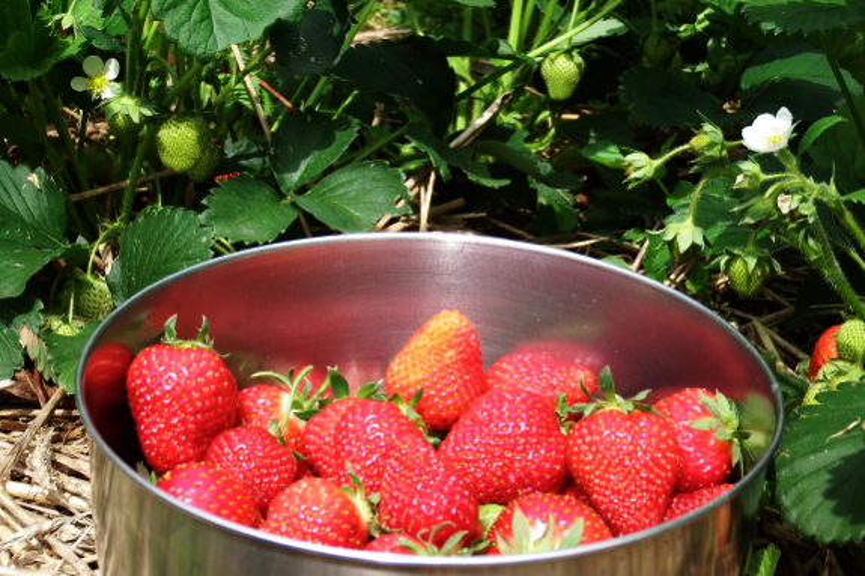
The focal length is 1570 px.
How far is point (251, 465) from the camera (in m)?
0.492
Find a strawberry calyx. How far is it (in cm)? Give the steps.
Position in the image: (539, 540)
Endpoints: (497, 537), (582, 531)
Size in pixels = sqrt((582 - 497)^2 + (537 - 531)^2) = 85 px
Actual size ≈ 2.4 cm
Depth = focal length * actual size / size in pixels = 1570 * 2.4 / 85 = 44.3 cm
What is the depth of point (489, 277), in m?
0.560
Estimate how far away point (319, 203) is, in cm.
62.1
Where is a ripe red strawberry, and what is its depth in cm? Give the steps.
Position in the image: (623, 460)
Endpoints: (600, 372), (643, 528)
Size in pixels = sqrt((643 - 600)^2 + (528 - 372)^2) = 162 px
Actual size ≈ 4.9 cm
Depth = focal length * actual size / size in pixels = 1570 * 4.9 / 162 = 47.5 cm
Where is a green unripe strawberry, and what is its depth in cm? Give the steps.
Position in the image: (182, 140)
Endpoints: (167, 166), (199, 115)
Size in pixels = sqrt((199 - 167)^2 + (166 - 115)^2) = 60 px
Actual size ≈ 2.3 cm
Depth = focal length * actual size / size in pixels = 1570 * 2.3 / 60 = 60.2 cm
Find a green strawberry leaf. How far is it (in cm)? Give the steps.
Position in the image: (403, 75)
Endpoints: (345, 51), (453, 98)
Size in pixels = sqrt((453 - 345)^2 + (98 - 51)^2) = 118 px
Actual size ≈ 4.9 cm
Depth = focal length * actual size / size in pixels = 1570 * 4.9 / 118 = 65.2 cm
